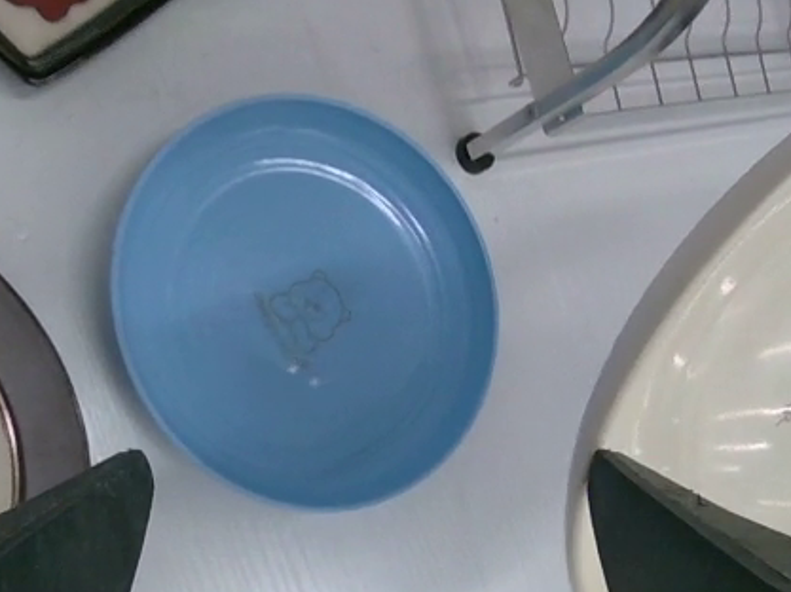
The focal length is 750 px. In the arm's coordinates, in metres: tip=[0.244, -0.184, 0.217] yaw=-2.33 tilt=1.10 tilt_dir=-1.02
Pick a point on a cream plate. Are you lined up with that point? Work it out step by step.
Cream plate: pixel (790, 372)
Where the gripper would land if it went straight down: (162, 486)
Gap right in the picture ≈ 0.105 m
Gap up in the picture ≈ 0.024 m
Picture right, in the arm's axes = (cos(yaw), sin(yaw)) = (cos(-2.33), sin(-2.33)) = (-0.688, -0.725)
Picture up, in the arm's axes = (-sin(yaw), cos(yaw)) = (0.725, -0.688)
Move = gap right × picture right + gap up × picture up = 0.105 × (-0.688, -0.725) + 0.024 × (0.725, -0.688) = (-0.055, -0.093) m
New position = tip + move = (0.244, -0.184) + (-0.055, -0.093) = (0.189, -0.277) m
Length of the move = √((-0.055)² + (-0.093)²) = 0.108 m
Lined up (within 0.02 m)? 0.108 ≥ 0.02, so no
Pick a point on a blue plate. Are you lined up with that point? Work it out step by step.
Blue plate: pixel (304, 300)
Where the gripper would land if it went straight down: (162, 486)
Gap right in the picture ≈ 0.065 m
Gap up in the picture ≈ 0.092 m
Picture right, in the arm's axes = (cos(yaw), sin(yaw)) = (cos(-2.33), sin(-2.33)) = (-0.688, -0.725)
Picture up, in the arm's axes = (-sin(yaw), cos(yaw)) = (0.725, -0.688)
Move = gap right × picture right + gap up × picture up = 0.065 × (-0.688, -0.725) + 0.092 × (0.725, -0.688) = (0.022, -0.110) m
New position = tip + move = (0.244, -0.184) + (0.022, -0.110) = (0.266, -0.294) m
Length of the move = √(0.022² + (-0.110)²) = 0.112 m
Lined up (within 0.02 m)? 0.112 ≥ 0.02, so no
